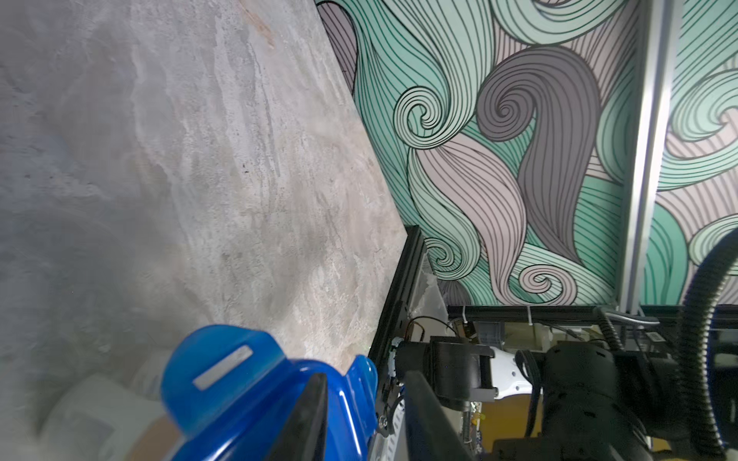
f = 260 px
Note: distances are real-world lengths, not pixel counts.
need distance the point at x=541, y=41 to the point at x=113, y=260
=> about 57.1 cm
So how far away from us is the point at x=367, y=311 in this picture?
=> about 40.0 cm
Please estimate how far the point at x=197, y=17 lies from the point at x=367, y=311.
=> about 37.0 cm
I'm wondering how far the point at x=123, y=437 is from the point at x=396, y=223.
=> about 46.1 cm
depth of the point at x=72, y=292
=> about 14.4 cm
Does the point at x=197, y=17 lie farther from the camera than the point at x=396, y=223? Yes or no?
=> no
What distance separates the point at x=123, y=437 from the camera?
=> about 15.3 cm
